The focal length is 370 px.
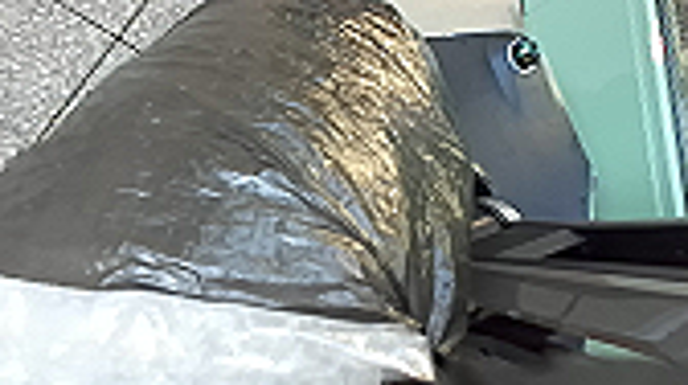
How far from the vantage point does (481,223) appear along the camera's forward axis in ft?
1.255

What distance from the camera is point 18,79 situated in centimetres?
62.9

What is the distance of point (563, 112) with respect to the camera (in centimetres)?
59.2

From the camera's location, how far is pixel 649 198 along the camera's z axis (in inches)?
24.07

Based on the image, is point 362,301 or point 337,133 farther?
point 337,133

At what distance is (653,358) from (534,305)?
0.056m

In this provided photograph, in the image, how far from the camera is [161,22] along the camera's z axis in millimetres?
703

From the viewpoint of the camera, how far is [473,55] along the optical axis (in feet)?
1.844

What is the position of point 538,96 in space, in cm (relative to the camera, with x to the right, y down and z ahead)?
(30.6, -15.2, 58.3)

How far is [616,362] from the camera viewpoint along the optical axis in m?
0.145

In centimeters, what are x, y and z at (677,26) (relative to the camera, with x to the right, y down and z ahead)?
(60.5, -30.1, 67.1)

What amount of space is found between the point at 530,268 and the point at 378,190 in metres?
0.127

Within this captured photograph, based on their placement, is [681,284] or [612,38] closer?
[681,284]

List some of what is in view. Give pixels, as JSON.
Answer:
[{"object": "gathered folds", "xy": [411, 292]}]

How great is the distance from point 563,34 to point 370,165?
92.8 cm

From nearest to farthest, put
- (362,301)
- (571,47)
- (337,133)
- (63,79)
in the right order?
1. (362,301)
2. (337,133)
3. (63,79)
4. (571,47)

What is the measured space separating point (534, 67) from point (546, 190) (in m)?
0.197

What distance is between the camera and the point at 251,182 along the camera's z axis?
12.5 cm
